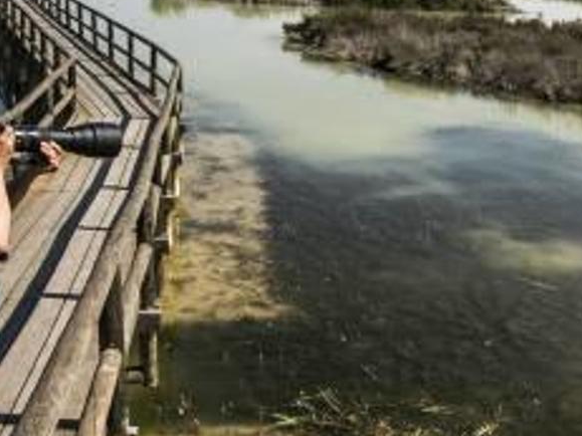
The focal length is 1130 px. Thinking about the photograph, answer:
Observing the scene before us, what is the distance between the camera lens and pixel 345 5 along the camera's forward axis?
135 ft

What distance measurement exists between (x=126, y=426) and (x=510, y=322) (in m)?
5.45

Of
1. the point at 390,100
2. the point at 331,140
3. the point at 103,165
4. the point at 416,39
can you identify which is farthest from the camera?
the point at 416,39

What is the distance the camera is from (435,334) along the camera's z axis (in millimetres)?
10585

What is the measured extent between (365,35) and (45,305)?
78.2ft

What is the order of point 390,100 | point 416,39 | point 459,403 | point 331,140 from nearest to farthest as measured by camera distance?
point 459,403, point 331,140, point 390,100, point 416,39

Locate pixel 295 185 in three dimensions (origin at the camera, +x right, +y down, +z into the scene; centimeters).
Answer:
(6, -46, 1599)

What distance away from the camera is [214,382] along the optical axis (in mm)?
9319

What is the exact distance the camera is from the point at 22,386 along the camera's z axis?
21.6ft

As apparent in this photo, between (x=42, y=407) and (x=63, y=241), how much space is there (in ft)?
19.8

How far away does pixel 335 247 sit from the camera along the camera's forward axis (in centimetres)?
1312

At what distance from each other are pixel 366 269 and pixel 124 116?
503 centimetres

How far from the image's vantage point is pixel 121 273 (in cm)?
610

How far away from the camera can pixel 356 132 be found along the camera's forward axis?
65.9 ft

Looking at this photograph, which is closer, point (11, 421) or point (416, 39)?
point (11, 421)

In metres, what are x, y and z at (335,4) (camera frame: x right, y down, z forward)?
(1.65, -7.96, 42.08)

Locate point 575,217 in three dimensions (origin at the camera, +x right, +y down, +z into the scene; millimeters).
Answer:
(3758, -6, 14896)

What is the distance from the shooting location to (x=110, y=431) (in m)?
6.42

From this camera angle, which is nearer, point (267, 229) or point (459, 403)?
point (459, 403)

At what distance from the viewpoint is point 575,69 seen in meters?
25.7

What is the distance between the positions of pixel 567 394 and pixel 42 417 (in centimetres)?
649

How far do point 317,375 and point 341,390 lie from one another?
0.37 metres
